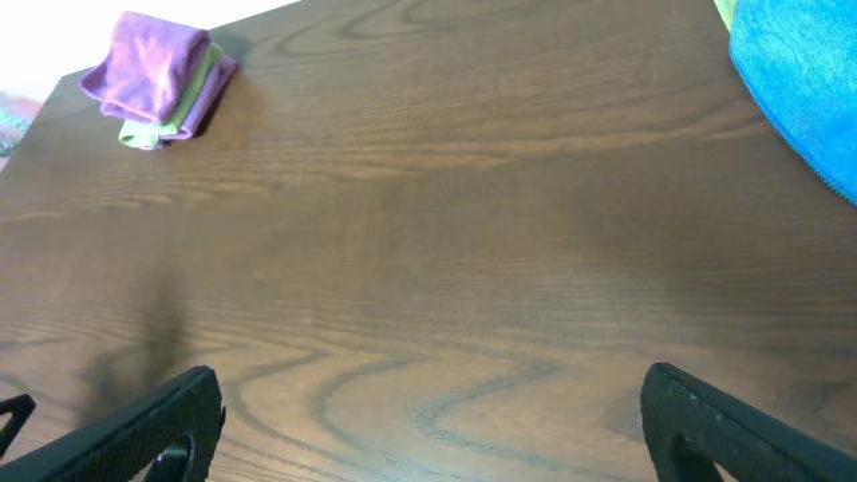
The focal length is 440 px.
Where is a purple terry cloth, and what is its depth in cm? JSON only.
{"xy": [138, 81], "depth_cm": 56.4}
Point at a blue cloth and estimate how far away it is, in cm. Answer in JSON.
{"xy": [793, 40], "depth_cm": 32.9}
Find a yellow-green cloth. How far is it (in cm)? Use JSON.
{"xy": [141, 135], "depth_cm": 58.6}
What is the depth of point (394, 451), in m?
0.32
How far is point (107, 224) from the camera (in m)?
0.59
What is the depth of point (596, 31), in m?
0.42
